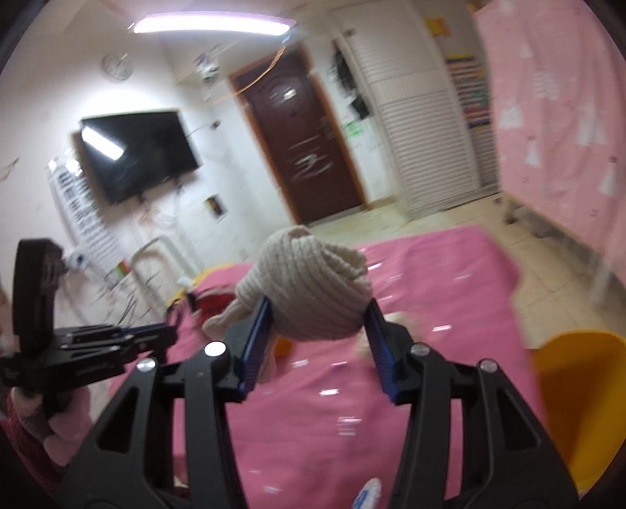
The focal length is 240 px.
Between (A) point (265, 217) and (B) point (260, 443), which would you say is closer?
(B) point (260, 443)

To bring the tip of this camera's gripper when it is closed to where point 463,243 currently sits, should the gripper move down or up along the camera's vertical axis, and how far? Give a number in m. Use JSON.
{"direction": "up", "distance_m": 0.041}

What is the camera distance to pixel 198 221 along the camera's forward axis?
1.62m

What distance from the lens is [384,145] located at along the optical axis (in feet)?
5.91

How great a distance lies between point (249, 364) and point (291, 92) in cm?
275.9

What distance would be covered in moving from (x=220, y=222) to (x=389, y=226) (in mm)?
1493

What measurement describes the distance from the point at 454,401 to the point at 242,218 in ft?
7.75

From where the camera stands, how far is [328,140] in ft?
7.97

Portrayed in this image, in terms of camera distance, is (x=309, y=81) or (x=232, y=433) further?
(x=309, y=81)

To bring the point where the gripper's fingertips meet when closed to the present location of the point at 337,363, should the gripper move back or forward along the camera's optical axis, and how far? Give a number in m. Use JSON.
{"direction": "forward", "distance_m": 0.079}

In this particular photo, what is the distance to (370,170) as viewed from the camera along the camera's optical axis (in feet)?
8.15

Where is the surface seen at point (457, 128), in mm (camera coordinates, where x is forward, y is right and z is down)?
(1613, 1198, -1009)

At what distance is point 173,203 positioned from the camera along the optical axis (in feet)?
4.62

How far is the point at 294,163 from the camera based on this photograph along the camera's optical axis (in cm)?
257.9

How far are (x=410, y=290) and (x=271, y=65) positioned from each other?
2.74 metres

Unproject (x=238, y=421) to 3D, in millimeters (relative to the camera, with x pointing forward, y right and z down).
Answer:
(177, -75, 168)

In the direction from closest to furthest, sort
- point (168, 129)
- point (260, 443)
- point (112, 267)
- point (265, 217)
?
point (260, 443) < point (112, 267) < point (168, 129) < point (265, 217)

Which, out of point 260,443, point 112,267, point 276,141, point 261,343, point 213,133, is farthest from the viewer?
point 276,141

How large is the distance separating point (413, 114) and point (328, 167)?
1163 millimetres

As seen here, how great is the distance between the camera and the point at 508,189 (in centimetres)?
120.0

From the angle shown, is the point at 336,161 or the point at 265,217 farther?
the point at 265,217

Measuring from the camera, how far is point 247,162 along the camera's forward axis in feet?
8.32

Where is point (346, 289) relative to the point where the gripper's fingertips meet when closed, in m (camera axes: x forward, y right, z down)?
(-0.022, 0.012, -0.017)

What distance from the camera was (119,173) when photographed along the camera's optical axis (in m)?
0.93

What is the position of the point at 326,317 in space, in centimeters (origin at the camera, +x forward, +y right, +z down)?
(10.8, 0.4, 3.2)

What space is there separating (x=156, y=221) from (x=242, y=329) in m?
1.49

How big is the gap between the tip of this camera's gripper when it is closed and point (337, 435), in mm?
108
